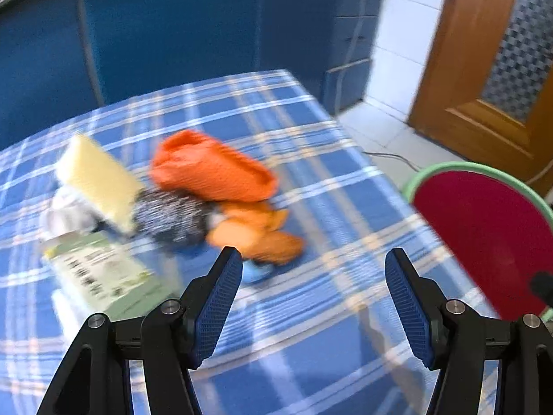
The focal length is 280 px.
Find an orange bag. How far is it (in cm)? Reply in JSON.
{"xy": [194, 162], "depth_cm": 16.1}
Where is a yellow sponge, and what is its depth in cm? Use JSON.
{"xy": [85, 168], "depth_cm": 15.5}
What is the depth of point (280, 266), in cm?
18.9
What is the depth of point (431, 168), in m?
0.321
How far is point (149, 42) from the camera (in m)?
0.470
